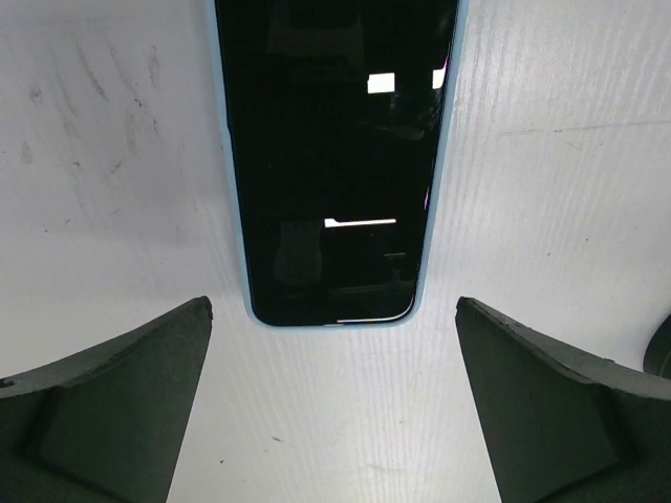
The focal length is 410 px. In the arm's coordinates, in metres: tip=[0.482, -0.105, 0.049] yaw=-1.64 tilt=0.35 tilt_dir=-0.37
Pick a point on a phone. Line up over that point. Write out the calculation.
Phone: at (337, 88)
Spot straight below the gripper: (327, 266)
Error right in the picture ≈ 0.004 m
Error up in the picture ≈ 0.070 m
Picture right, in the arm's axes = (cos(yaw), sin(yaw)) = (cos(-1.64), sin(-1.64)) = (-0.069, -0.998)
Picture up, in the arm's axes = (-sin(yaw), cos(yaw)) = (0.998, -0.069)
Move = error right × picture right + error up × picture up = 0.004 × (-0.069, -0.998) + 0.070 × (0.998, -0.069) = (0.070, -0.009) m
Goal = tip + move = (0.482, -0.105) + (0.070, -0.009) = (0.552, -0.114) m
Distance to move = √(0.070² + (-0.009)²) = 0.071 m
Lined up before moving (within 0.02 m)? 0.071 ≥ 0.02, so no
